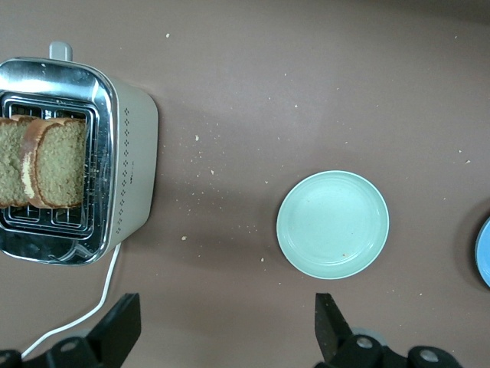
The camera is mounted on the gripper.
<question>To center the gripper on the blue plate at (332, 218), go left or right? Tell me briefly.</question>
<answer>Right, as far as I can tell.</answer>
<question>Is the toaster at (53, 87) leftwards compared to the claw? Answer yes or no.</question>
<answer>Yes</answer>
<question>In the tool frame, what is the left/right and up/down move toward the bread slice at (53, 143)? Answer in a sentence.</question>
<answer>The move is 20.2 centimeters left and 9.6 centimeters up.</answer>
